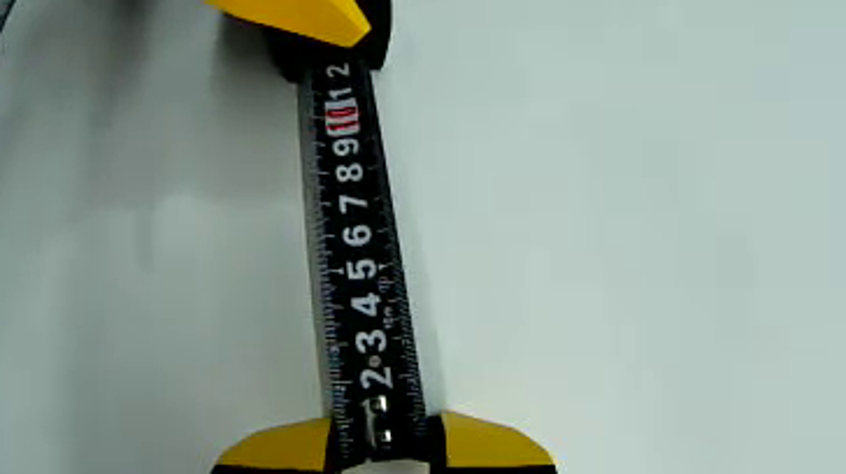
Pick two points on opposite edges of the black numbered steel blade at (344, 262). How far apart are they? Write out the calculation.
Physical size ≈ 2.3 cm
Edge pixels: (313, 266), (401, 256)
Size in pixels = √((401 − 313)² + (266 − 256)²) = 89 px
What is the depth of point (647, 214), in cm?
14.5
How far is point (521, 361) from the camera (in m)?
0.129
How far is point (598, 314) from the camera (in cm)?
13.3
